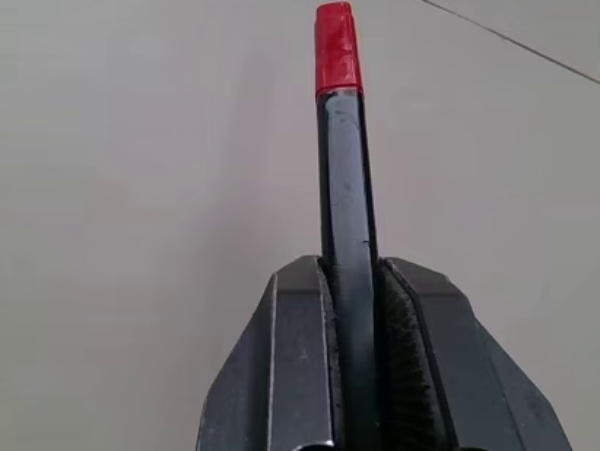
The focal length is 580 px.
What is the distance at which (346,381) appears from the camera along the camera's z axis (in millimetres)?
79

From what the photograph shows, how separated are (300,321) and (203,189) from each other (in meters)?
0.095

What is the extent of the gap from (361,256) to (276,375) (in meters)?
0.032

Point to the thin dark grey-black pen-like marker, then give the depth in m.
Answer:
(345, 189), 0.097 m

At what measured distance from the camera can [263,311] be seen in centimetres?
7.2

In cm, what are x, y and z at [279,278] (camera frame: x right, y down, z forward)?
(-0.3, 0.7, 7.8)

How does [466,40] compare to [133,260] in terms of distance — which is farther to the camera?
[466,40]

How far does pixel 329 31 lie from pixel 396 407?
0.254ft

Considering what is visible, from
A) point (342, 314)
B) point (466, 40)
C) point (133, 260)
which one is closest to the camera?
point (342, 314)

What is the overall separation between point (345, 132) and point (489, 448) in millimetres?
60

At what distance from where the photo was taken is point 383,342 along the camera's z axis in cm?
8.2

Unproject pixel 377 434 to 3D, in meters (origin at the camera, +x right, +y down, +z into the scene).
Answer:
(0.010, 0.027, 0.073)

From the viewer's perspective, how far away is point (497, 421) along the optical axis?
0.061 m

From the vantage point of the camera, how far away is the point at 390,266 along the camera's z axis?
0.289 feet

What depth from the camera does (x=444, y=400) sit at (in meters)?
0.062

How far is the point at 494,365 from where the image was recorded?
0.067 metres

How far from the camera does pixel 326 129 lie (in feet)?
0.341
